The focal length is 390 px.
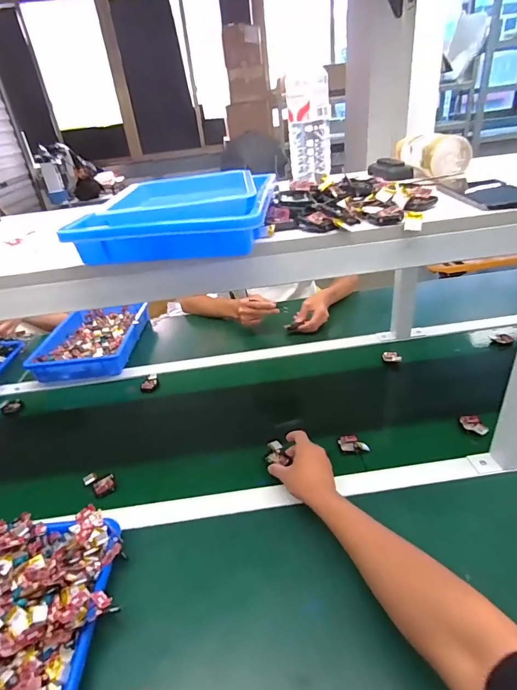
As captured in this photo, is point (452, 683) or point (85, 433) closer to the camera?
point (452, 683)

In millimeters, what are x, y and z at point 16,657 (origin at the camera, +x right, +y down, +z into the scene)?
(-278, 357, 450)

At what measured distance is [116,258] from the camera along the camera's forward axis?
427 millimetres

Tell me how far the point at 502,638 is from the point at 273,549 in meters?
0.32

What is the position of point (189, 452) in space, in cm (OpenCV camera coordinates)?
(-24.3, 37.8, 138.7)

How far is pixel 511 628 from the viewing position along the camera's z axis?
1.139ft

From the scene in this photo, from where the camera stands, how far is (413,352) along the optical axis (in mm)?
1047

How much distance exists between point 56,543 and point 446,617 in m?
0.50

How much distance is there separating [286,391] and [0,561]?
3.157 feet

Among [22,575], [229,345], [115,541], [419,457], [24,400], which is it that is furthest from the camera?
[229,345]

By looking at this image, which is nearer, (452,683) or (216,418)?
(452,683)

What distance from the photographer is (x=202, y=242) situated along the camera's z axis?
40.3cm

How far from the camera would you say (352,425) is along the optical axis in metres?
1.26

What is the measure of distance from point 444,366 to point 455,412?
0.401 feet

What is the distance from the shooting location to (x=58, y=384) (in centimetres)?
96.0

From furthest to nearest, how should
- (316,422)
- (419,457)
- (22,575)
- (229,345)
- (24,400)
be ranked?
(316,422) > (229,345) > (24,400) > (419,457) > (22,575)

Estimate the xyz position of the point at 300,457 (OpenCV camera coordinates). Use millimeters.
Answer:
(66, 173, 606)

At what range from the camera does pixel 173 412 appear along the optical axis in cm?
137.4

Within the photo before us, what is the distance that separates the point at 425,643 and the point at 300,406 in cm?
97.6

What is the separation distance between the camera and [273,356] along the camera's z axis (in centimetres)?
98.5

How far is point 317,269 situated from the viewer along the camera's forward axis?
498 millimetres

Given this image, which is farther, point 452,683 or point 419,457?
point 419,457

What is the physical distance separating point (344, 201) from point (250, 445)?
1.12m
